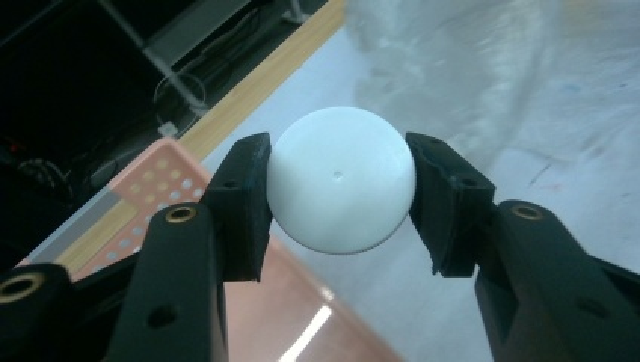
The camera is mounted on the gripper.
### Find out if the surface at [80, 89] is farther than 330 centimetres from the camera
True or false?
False

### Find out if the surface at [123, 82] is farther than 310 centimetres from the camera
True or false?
False

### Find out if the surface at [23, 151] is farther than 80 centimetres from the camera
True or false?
True

